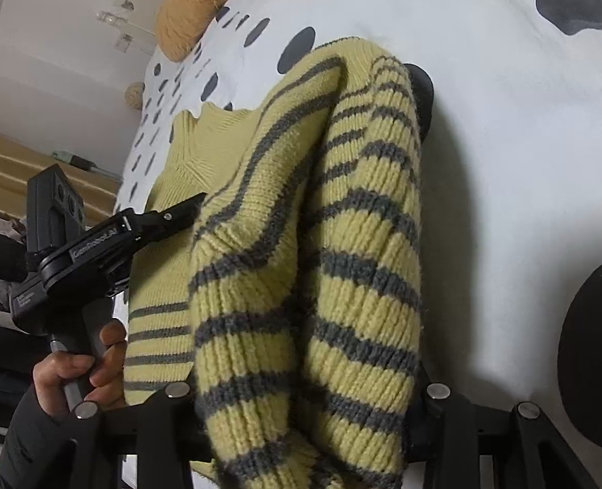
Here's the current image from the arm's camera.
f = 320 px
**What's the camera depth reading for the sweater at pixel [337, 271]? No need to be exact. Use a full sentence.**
The distance from the camera to the sweater at pixel [337, 271] is 81mm.

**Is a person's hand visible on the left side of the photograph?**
Yes, a hand is visible on the left side.

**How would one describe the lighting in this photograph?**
Soft, somewhat dim indoor lighting

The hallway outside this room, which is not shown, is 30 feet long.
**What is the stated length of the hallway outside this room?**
30 feet

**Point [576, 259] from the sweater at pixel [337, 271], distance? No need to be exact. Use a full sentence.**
Measured point to point, point [576, 259] and the sweater at pixel [337, 271] are 84mm apart.

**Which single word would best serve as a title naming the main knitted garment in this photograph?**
Sweater

